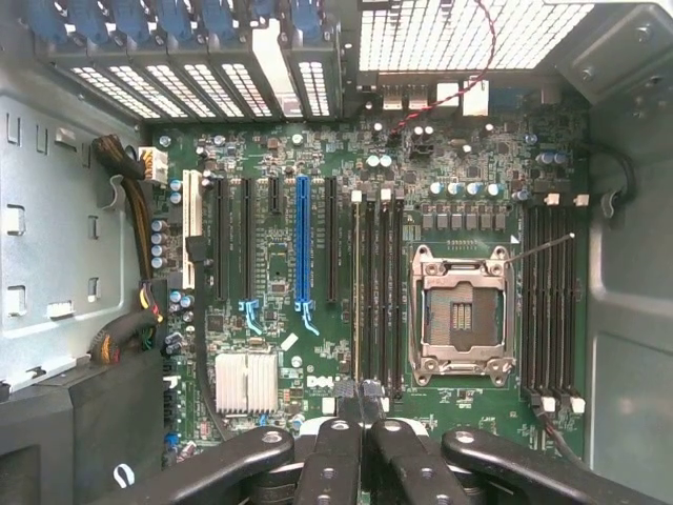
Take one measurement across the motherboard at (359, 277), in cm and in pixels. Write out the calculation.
Actual span ≈ 30.8 cm
Edges: (168, 278), (586, 276)
Span in pixels = √((586 - 168)² + (278 - 276)²) = 418 px
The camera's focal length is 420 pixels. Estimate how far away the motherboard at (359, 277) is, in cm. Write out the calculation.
Depth = focal length × actual span / span in pixels = 420 × 30.8 / 418 = 30.9 cm
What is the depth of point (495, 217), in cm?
29.6
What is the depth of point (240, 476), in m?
0.087
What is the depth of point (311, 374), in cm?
30.9
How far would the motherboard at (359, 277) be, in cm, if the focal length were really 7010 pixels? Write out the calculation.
Depth = focal length × actual span / span in pixels = 7010 × 30.8 / 418 = 516.5 cm
